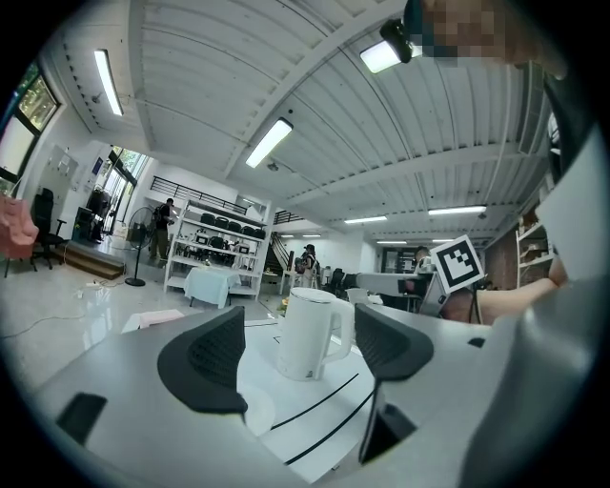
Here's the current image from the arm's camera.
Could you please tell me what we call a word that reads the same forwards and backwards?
A palindrome
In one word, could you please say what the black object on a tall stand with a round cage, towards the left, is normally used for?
Cooling
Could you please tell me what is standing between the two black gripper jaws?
A white kettle with a handle is standing between the two black jaws.
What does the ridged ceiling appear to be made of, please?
The ridged ceiling appears to be made of corrugated metal sheeting.
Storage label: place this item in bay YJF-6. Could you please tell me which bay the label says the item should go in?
Bay YJF-6
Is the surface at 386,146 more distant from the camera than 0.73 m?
Yes
